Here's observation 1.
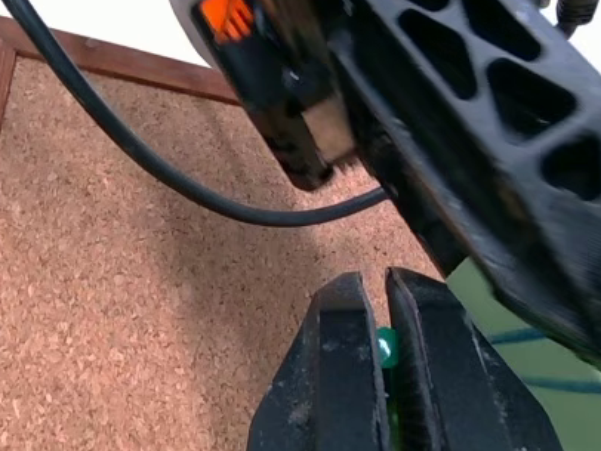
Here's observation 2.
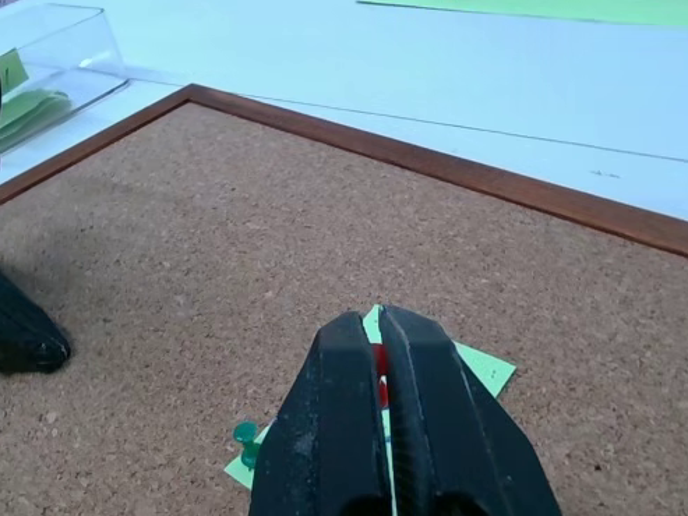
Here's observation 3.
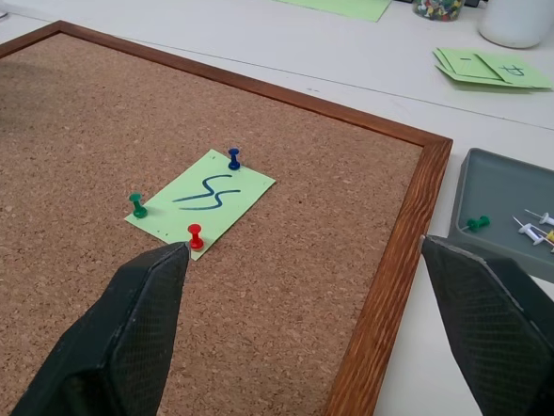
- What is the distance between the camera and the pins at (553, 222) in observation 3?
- ~226 millimetres
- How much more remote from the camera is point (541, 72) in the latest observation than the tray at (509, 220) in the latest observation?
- ~156 millimetres
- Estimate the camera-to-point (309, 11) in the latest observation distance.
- ~465 millimetres
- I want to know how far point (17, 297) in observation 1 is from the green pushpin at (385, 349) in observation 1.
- ~117 millimetres
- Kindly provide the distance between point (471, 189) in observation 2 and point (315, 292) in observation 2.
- ~88 millimetres
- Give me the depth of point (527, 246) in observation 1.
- ~72 millimetres
